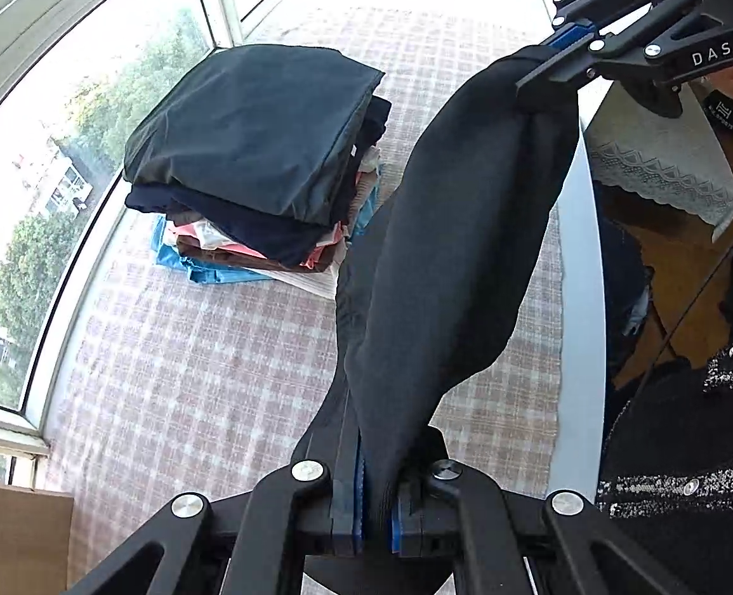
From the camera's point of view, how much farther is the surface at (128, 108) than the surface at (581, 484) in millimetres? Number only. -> 130
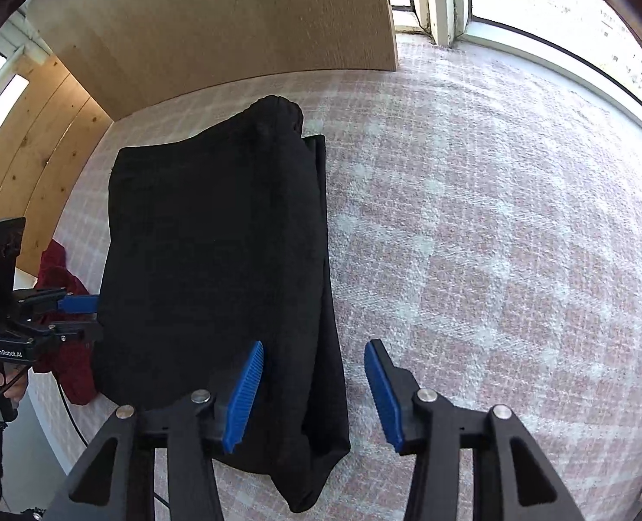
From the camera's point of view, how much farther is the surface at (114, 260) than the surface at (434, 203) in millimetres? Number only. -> 58
